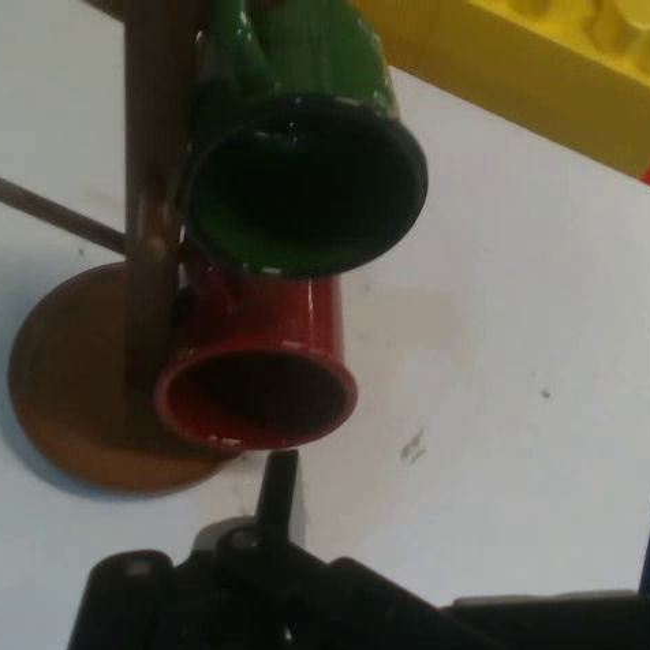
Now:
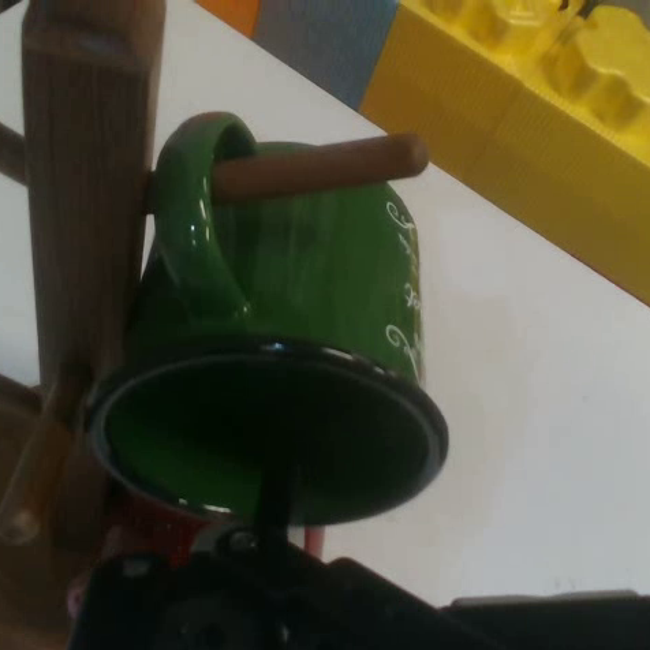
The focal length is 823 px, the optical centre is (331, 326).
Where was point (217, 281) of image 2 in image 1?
[258, 70]
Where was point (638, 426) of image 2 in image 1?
[583, 249]
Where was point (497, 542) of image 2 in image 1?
[480, 350]
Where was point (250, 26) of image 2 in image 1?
out of view
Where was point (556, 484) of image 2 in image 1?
[521, 301]
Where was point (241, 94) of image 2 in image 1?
hidden
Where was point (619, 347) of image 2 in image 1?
[559, 189]
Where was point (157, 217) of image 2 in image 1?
[210, 32]
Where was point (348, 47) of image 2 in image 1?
out of view
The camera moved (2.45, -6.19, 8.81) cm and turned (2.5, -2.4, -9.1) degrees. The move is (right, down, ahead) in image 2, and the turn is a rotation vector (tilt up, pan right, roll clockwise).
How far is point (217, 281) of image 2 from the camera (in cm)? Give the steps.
Same point in image 1: (258, 70)
Lens distortion: small
With the camera's turn undone = (258, 70) rotated by (-2.5, 2.4, 9.1) degrees = (331, 104)
Disparity in y = 104 − 281 = -177 px
Pixels from centre = 104 − 326 = -222 px
Depth = (focal length × move down − pixels from centre × move ahead) ÷ disparity = (823 × (-6.19) − (-222) × 8.81) ÷ (-177) = (-5094.37 − (-1955.82)) ÷ (-177) = -3138.55 ÷ (-177) = 17.7 cm
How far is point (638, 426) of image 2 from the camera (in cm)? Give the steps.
Same point in image 1: (583, 249)
Lens distortion: small
With the camera's turn undone = (583, 249) rotated by (-2.5, 2.4, 9.1) degrees = (627, 328)
Disparity in y = 328 − 426 = -98 px
Pixels from centre = 328 − 326 = 2 px
Depth = (focal length × move down − pixels from centre × move ahead) ÷ disparity = (823 × (-6.19) − 2 × 8.81) ÷ (-98) = (-5094.37 − 17.62) ÷ (-98) = -5111.99 ÷ (-98) = 52.2 cm
